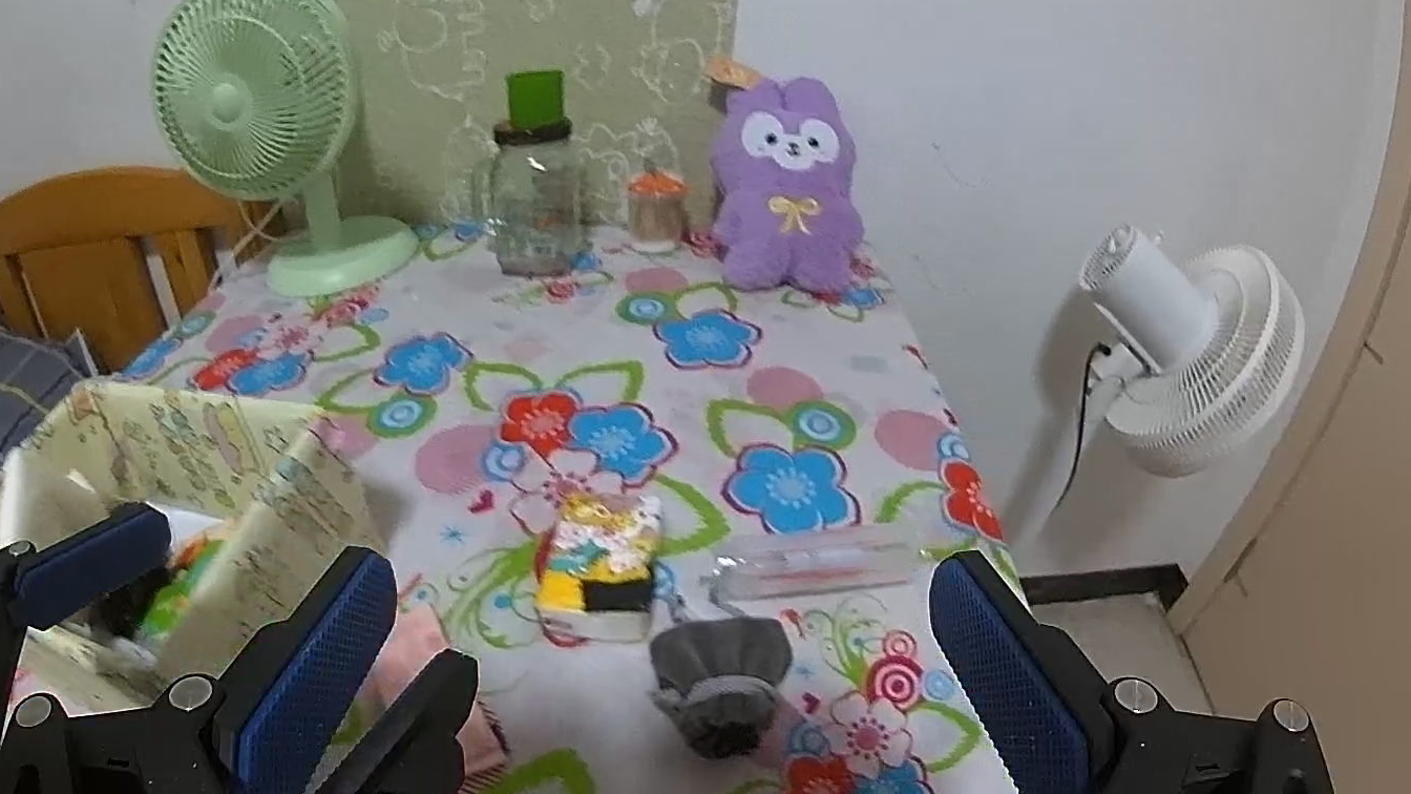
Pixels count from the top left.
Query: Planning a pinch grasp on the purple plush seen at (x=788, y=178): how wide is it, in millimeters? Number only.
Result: 125
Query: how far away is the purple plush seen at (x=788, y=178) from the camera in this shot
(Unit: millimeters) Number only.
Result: 553
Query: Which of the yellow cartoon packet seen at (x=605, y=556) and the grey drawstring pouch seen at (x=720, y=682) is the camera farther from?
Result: yellow cartoon packet
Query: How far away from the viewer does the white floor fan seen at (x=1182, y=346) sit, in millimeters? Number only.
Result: 522
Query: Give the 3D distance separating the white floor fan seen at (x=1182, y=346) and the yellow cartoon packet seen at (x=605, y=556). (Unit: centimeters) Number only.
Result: 63.1
